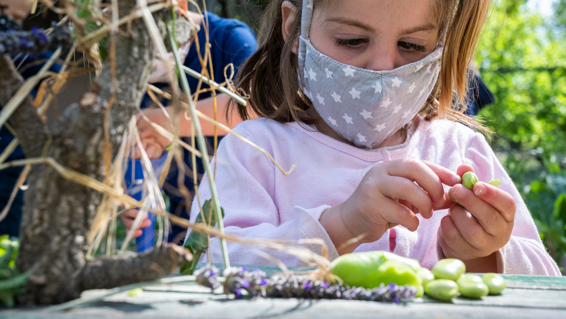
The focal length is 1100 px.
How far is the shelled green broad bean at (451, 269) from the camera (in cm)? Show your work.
Opposite edges: (432, 267), (465, 271)
True span: about 2.1 cm
Span in the image = sqrt((465 - 432)^2 + (271 - 267)^2) = 33 px
Depth = focal length * true span / span in the image = 1100 * 2.1 / 33 = 70.0 cm
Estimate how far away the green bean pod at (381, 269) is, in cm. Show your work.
Opposite edges: (331, 271), (420, 266)
True span: about 5.2 cm
Span in the image = sqrt((420 - 331)^2 + (271 - 266)^2) = 89 px
Depth = focal length * true span / span in the image = 1100 * 5.2 / 89 = 64.3 cm
